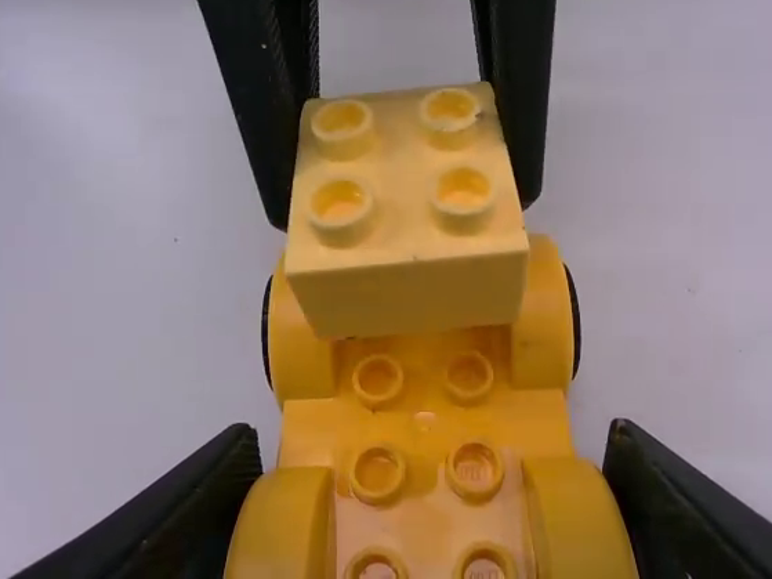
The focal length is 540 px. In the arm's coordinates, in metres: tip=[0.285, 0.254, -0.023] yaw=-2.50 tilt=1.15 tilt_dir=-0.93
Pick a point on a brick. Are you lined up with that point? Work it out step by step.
Brick: pixel (405, 227)
Going straight down, the gripper lands at: (430, 452)
Offset right in the picture ≈ -0.003 m
Offset up in the picture ≈ 0.015 m
Picture right, in the arm's axes = (cos(yaw), sin(yaw)) = (cos(-2.50), sin(-2.50)) = (-0.801, -0.598)
Picture up, in the arm's axes = (-sin(yaw), cos(yaw)) = (0.598, -0.801)
Move = offset right × picture right + offset up × picture up = -0.003 × (-0.801, -0.598) + 0.015 × (0.598, -0.801) = (0.011, -0.010) m
Target = tip + move = (0.285, 0.254) + (0.011, -0.010) = (0.296, 0.244) m
Length of the move = √(0.011² + (-0.010)²) = 0.015 m
Lined up (within 0.02 m)? 0.015 < 0.02, so yes
